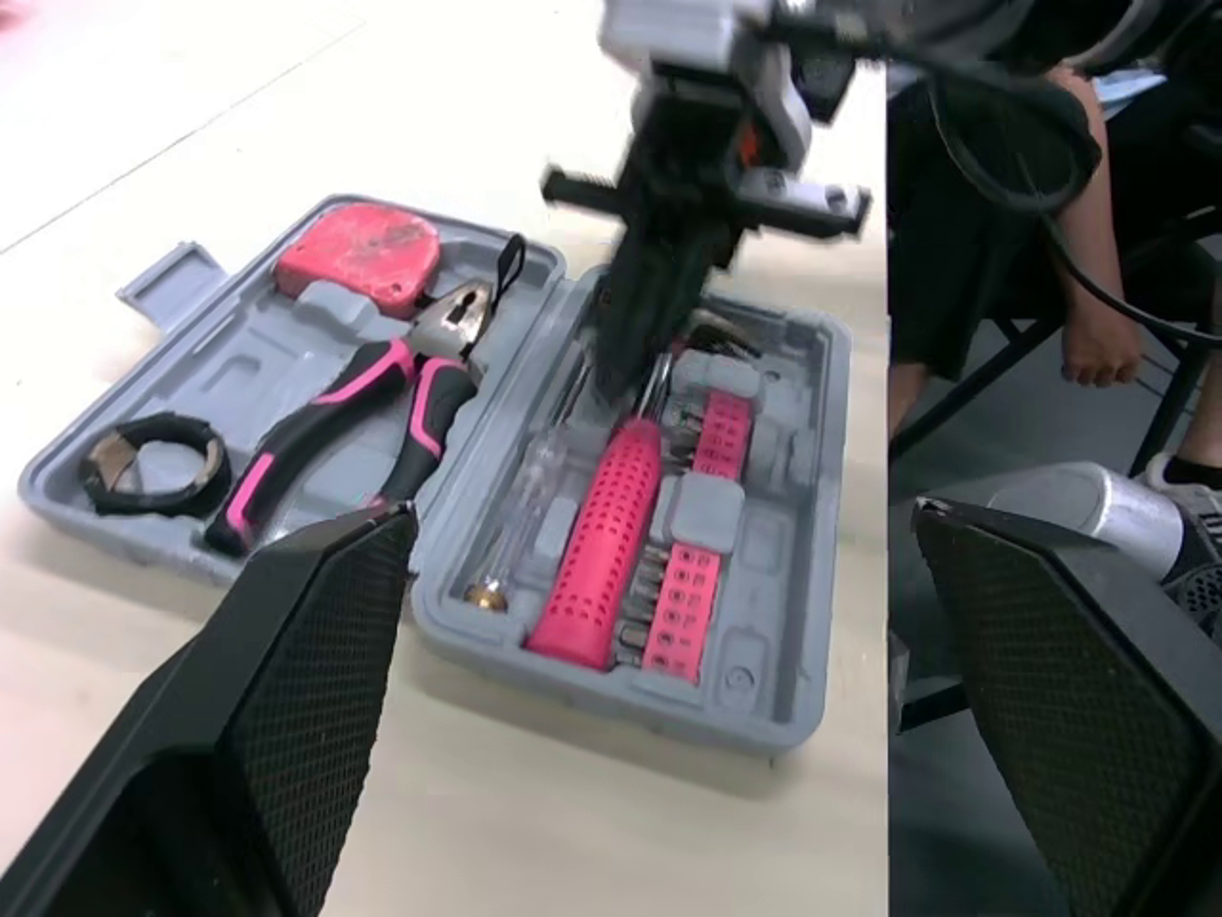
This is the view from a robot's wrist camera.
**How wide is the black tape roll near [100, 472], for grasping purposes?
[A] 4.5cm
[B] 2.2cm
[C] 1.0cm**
A

